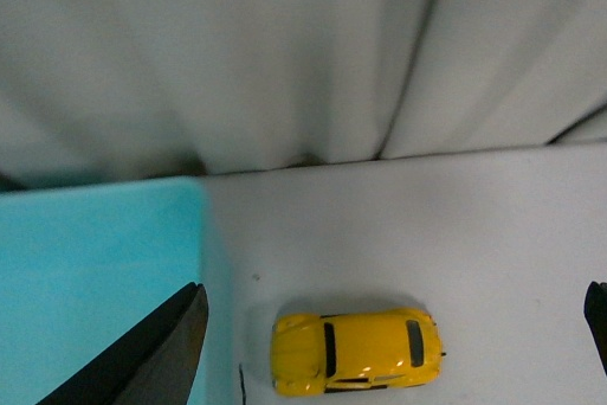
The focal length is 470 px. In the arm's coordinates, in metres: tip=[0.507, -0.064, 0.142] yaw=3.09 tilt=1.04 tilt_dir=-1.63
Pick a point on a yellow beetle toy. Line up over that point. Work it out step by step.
Yellow beetle toy: pixel (355, 351)
Spot straight below the gripper: (347, 390)
Error right in the image ≈ 0.004 m
Error up in the image ≈ 0.019 m
Image right, in the arm's axes = (cos(yaw), sin(yaw)) = (cos(3.09), sin(3.09)) = (-0.999, 0.052)
Image up, in the arm's axes = (-sin(yaw), cos(yaw)) = (-0.052, -0.999)
Move = error right · image right + error up · image up = 0.004 · (-0.999, 0.052) + 0.019 · (-0.052, -0.999) = (-0.005, -0.019) m
New position = tip + move = (0.507, -0.064) + (-0.005, -0.019) = (0.502, -0.083) m
Distance to move = √((-0.005)² + (-0.019)²) = 0.01965 m
Lined up to begin with (within 0.02 m)? 0.01965 < 0.02, so yes
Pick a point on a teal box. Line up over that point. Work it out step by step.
Teal box: pixel (76, 285)
Spot straight below the gripper: (347, 390)
Error right in the image ≈ -0.174 m
Error up in the image ≈ 0.060 m
Image right, in the arm's axes = (cos(yaw), sin(yaw)) = (cos(3.09), sin(3.09)) = (-0.999, 0.052)
Image up, in the arm's axes = (-sin(yaw), cos(yaw)) = (-0.052, -0.999)
Move = error right · image right + error up · image up = -0.174 · (-0.999, 0.052) + 0.060 · (-0.052, -0.999) = (0.171, -0.069) m
New position = tip + move = (0.507, -0.064) + (0.171, -0.069) = (0.678, -0.133) m
Distance to move = √(0.171² + (-0.069)²) = 0.184 m
Lined up to begin with (within 0.02 m)? 0.184 ≥ 0.02, so no
